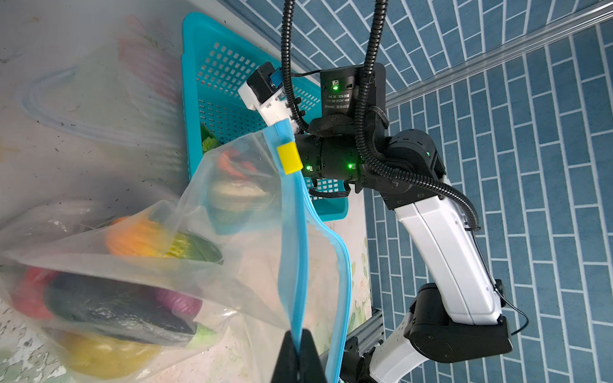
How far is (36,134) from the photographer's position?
234mm

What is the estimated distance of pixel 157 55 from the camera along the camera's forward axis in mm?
346

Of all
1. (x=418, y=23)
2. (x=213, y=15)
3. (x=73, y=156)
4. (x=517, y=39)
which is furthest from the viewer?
(x=517, y=39)

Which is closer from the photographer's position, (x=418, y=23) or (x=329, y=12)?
(x=329, y=12)

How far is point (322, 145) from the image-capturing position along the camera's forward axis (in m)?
0.286

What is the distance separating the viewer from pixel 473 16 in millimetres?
581

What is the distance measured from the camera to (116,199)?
276 mm

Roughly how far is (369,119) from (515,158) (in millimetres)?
641

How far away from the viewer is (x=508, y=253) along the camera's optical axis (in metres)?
0.634

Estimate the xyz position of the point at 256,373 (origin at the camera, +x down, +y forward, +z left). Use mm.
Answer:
(314, 386, 93)

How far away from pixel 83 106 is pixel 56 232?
0.144m

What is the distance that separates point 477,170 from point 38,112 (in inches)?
36.52

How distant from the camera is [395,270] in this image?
81.5 centimetres

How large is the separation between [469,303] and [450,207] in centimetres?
13.4

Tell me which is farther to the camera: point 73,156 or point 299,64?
point 299,64

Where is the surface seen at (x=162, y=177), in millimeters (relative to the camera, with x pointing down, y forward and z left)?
(-19, 321, 213)

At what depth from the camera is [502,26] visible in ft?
2.026

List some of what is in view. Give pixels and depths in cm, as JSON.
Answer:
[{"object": "light-blue zipper", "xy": [293, 268], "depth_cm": 8.4}]
